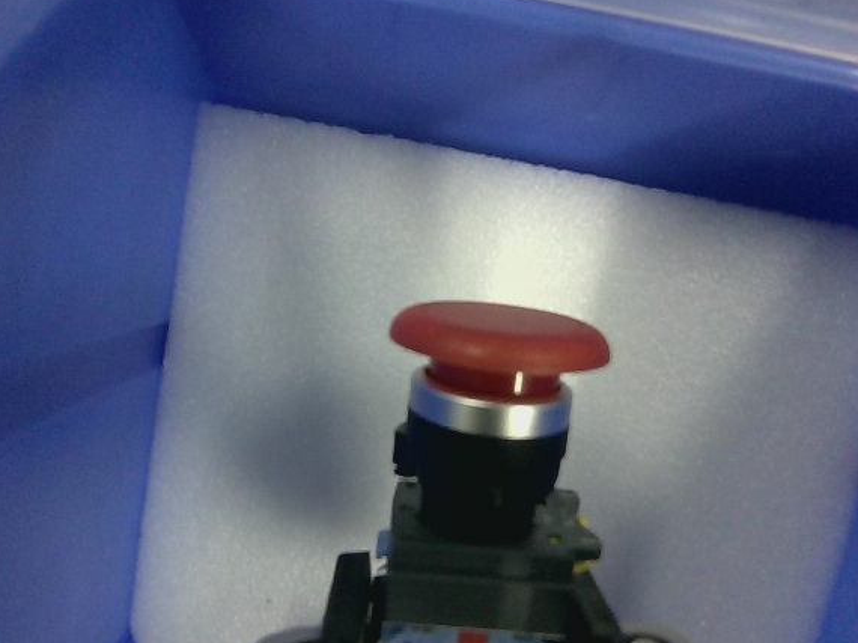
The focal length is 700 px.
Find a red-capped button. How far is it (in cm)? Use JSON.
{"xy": [502, 350], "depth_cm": 12.2}
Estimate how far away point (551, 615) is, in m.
0.12
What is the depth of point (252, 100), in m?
0.16
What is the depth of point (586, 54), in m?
0.13
